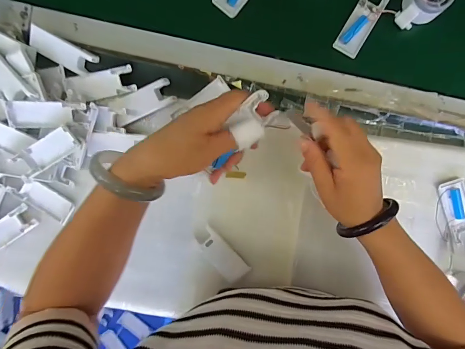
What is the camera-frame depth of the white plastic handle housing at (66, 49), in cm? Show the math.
Opposite edges: (29, 27), (99, 62)
Actual size across the line of sight: about 11.6 cm
Size in pixels = sqrt((99 - 29)^2 + (62 - 27)^2) = 78 px
Focal length: about 310 px
Depth = focal length * actual size / size in pixels = 310 * 11.6 / 78 = 46.1 cm
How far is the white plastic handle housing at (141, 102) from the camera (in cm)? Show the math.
Opposite edges: (109, 108), (169, 80)
Actual size across the line of sight: about 10.2 cm
Size in pixels = sqrt((169 - 109)^2 + (108 - 80)^2) = 66 px
Depth = focal length * actual size / size in pixels = 310 * 10.2 / 66 = 47.9 cm
